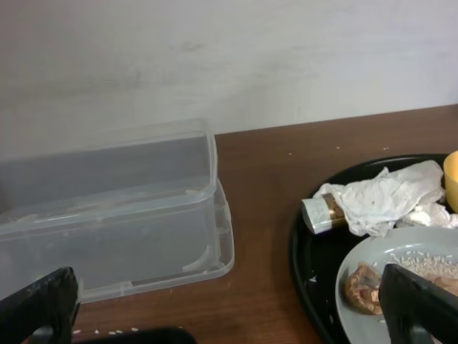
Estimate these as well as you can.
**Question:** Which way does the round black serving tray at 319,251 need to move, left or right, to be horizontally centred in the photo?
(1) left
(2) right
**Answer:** (1)

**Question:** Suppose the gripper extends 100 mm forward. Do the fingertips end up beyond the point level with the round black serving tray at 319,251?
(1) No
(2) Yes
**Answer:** (1)

